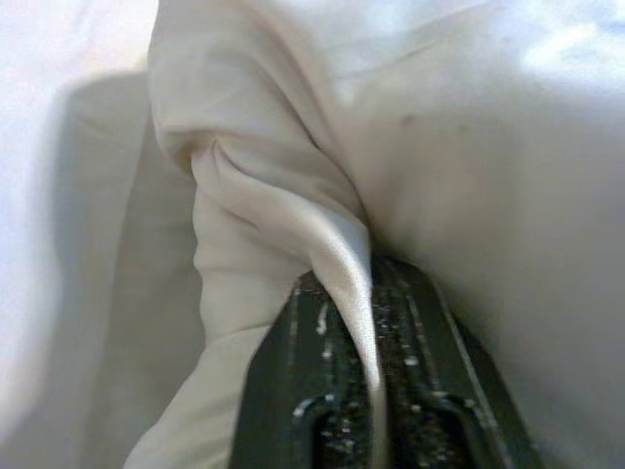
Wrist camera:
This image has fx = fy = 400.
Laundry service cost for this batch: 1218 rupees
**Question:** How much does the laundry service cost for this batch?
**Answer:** 1218 rupees

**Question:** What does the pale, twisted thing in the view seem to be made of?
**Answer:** It seems to be made of smooth, slightly shiny fabric.

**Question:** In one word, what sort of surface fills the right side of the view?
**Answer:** Cloth

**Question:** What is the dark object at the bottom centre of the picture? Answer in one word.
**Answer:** Gripper

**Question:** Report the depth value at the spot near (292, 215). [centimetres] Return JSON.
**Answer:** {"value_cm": 8.0}

